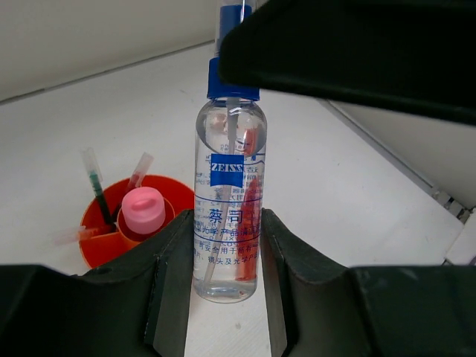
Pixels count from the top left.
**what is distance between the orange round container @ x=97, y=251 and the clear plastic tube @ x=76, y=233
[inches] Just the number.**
1.5

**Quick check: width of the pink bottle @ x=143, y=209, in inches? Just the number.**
1.6

